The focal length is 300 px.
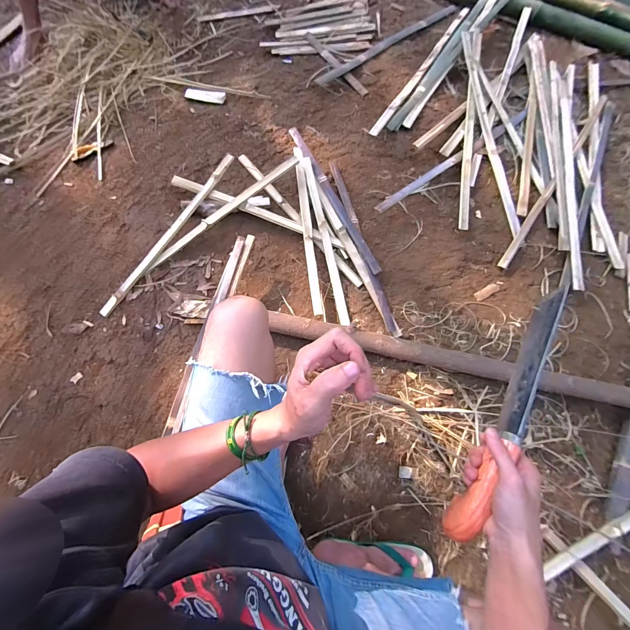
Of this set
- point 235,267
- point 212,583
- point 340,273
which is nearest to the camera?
point 212,583

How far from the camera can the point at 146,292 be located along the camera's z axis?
0.95 metres

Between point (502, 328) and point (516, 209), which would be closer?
point (502, 328)

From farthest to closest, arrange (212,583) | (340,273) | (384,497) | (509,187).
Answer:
(509,187)
(340,273)
(384,497)
(212,583)

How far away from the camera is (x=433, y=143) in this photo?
3.719 feet

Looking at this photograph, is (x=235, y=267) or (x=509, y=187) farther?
(x=509, y=187)

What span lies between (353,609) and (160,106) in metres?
1.59

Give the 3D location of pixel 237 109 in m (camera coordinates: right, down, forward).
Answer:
(-0.302, -0.798, 1.179)

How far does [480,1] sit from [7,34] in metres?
2.08

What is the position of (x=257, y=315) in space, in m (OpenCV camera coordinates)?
(-0.097, 0.000, 0.515)

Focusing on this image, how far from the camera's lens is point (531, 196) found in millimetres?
1084

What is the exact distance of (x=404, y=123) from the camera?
1.16 m

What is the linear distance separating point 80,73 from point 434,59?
1.42 metres

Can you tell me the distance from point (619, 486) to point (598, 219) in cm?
85.9

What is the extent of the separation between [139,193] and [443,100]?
4.013 feet

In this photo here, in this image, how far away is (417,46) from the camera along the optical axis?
4.481 feet

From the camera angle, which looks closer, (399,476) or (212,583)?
(212,583)

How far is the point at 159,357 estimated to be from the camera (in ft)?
2.94

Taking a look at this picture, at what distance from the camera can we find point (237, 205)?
1000 millimetres

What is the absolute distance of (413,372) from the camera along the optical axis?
0.89 metres

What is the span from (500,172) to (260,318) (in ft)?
3.61

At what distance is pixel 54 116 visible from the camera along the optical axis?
1142 mm

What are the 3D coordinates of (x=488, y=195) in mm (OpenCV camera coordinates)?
(626, -431, 1099)
